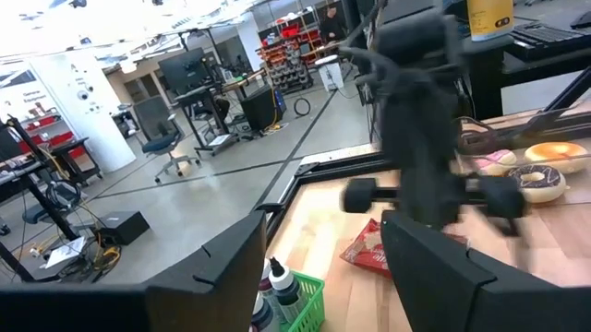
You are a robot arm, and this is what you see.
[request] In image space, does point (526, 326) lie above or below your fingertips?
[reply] below
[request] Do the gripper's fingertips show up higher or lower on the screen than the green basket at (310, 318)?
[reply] higher
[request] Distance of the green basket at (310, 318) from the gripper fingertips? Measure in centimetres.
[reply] 30.8 centimetres
